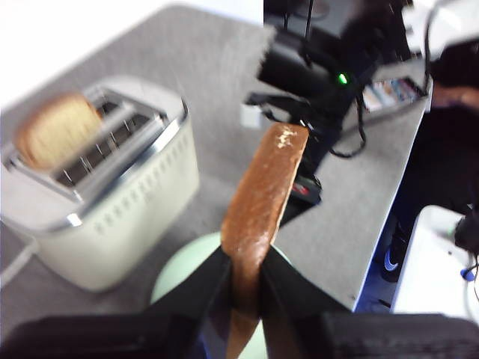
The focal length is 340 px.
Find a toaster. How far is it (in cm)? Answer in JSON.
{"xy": [97, 211], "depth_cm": 36.0}
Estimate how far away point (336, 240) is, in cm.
53.3
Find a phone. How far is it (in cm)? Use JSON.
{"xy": [391, 93], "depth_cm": 75.8}
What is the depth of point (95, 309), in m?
0.464
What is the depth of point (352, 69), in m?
0.332
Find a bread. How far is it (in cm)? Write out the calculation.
Position in the image: (62, 125)
Edges: (24, 162), (88, 101)
Size in pixels = √((88 - 24)² + (162 - 101)²) = 88 px
Physical size ≈ 10.1 cm
Depth = focal length × physical size / size in pixels = 340 × 10.1 / 88 = 39.0 cm
